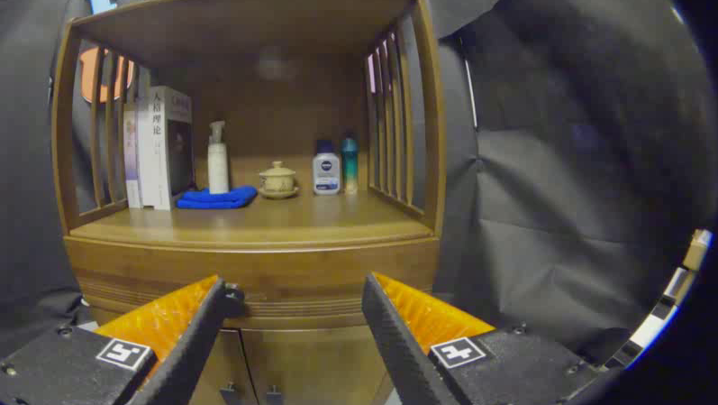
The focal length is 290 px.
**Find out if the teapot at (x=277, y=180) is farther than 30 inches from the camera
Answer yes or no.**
no

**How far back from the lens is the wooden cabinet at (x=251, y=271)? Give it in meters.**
0.346 meters

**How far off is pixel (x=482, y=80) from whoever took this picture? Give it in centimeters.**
95.5 centimeters

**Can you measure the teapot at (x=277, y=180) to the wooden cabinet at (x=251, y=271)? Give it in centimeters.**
31.6 centimeters

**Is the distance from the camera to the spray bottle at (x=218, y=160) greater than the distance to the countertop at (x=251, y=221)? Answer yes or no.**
yes

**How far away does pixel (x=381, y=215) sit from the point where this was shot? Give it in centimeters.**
49.7 centimeters

